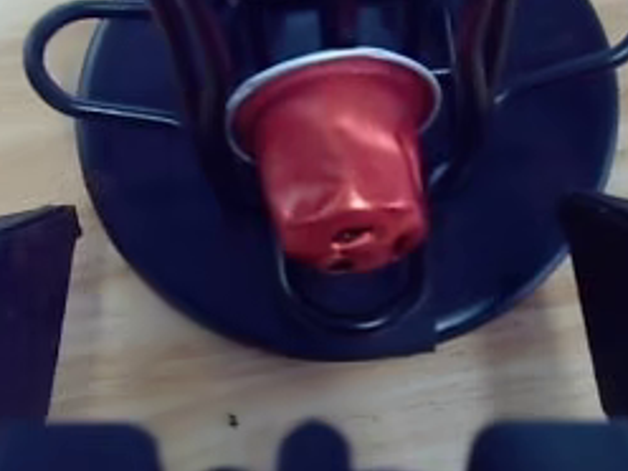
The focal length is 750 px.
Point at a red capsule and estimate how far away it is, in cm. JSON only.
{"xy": [335, 170], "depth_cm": 11.2}
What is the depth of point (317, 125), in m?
0.113
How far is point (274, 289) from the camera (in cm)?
14.2
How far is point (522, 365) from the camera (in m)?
0.142
